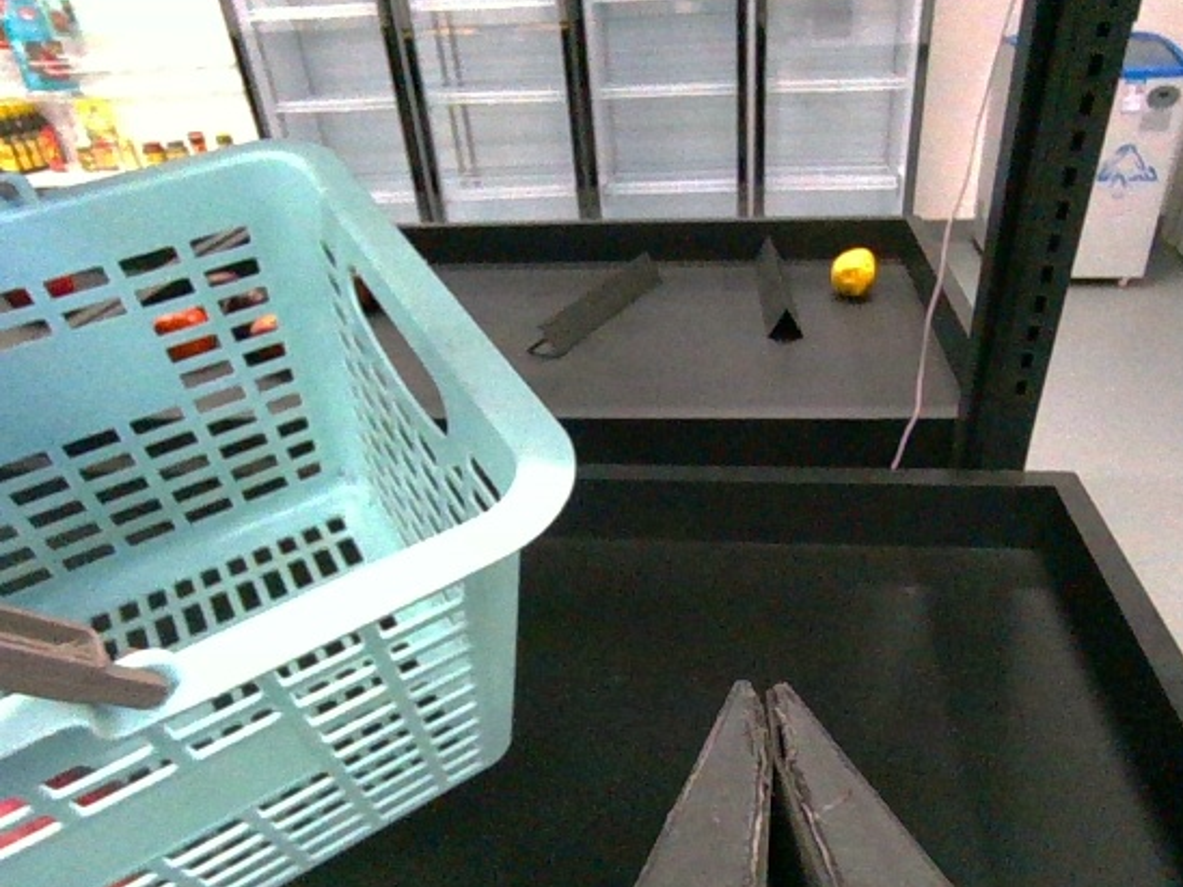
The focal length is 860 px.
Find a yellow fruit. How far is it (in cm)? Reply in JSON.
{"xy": [855, 273], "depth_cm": 129.7}
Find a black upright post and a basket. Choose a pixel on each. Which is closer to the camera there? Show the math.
Black upright post: at (1048, 208), depth ≈ 65.0 cm
Basket: at (324, 531), depth ≈ 47.4 cm
Depths: 47.4 < 65.0
Closer: basket
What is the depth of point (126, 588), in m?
0.447
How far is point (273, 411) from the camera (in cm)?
45.7
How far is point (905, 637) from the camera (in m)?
0.701
